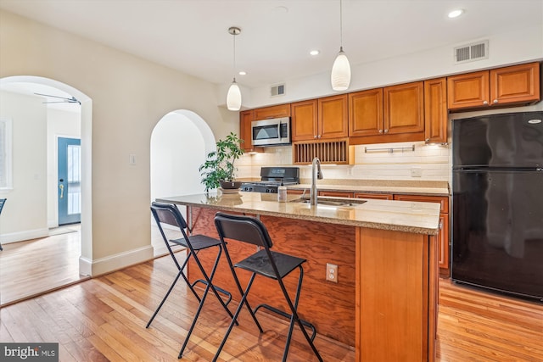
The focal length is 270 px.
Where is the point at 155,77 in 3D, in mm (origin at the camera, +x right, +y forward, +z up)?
(-1511, 3494, 1350)

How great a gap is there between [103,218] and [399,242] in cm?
304

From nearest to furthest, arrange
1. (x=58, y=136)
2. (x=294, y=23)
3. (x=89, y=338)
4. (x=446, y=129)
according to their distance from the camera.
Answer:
(x=89, y=338)
(x=294, y=23)
(x=446, y=129)
(x=58, y=136)

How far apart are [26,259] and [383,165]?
195 inches

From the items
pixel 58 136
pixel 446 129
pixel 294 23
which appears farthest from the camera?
pixel 58 136

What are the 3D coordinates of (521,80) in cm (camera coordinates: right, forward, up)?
(254, 272, 103)

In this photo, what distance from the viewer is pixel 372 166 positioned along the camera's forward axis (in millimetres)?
3865

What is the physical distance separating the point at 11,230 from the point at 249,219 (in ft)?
16.7

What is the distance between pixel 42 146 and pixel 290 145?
4.32m

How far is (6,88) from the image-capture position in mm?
4156

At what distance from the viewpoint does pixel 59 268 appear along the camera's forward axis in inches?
125

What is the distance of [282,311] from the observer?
80.9 inches

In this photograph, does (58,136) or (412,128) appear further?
(58,136)

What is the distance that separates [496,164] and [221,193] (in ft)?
8.71

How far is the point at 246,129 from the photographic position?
477 cm

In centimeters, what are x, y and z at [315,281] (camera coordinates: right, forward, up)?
(31, 187, -71)

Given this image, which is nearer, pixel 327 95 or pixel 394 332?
pixel 394 332

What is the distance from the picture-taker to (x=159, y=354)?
1.70 meters

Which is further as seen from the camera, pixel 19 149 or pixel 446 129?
pixel 19 149

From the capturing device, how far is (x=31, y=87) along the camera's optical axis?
410 centimetres

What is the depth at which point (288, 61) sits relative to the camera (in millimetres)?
3461

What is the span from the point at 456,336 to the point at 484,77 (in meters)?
2.60

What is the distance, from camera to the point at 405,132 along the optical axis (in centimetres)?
333
